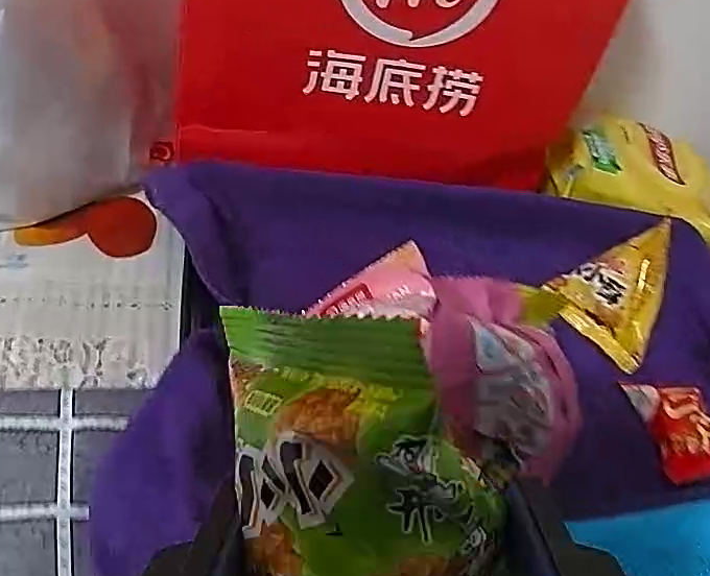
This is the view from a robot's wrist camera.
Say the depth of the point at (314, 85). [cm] 32.9
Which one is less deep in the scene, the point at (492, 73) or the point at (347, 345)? point at (347, 345)
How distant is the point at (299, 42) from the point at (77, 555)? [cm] 25.7
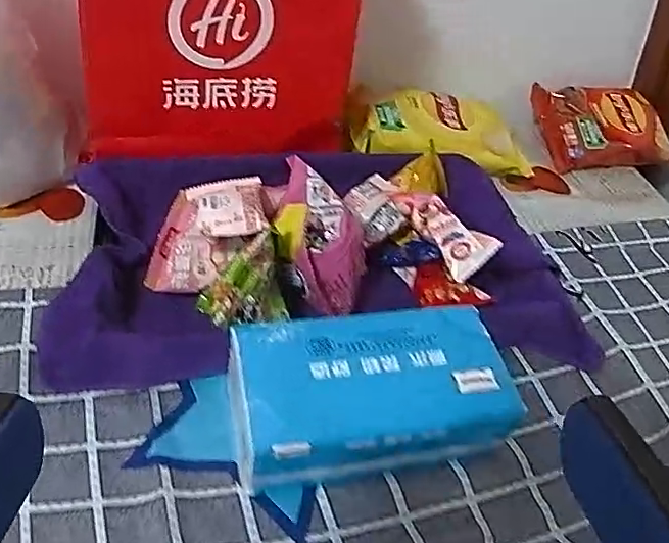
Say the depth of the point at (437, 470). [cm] 36.4
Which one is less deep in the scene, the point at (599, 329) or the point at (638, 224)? point at (599, 329)
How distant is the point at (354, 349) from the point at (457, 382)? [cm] 6.1
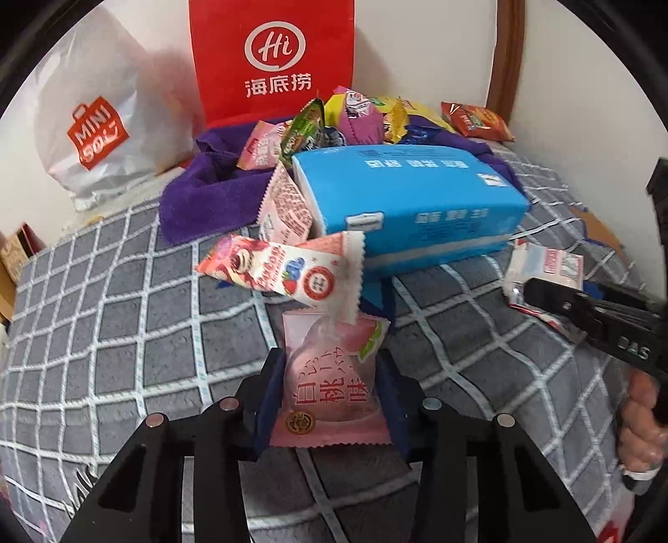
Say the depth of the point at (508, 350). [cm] 12.3
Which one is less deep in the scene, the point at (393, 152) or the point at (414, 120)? point at (393, 152)
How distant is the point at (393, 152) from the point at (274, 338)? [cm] 14.0
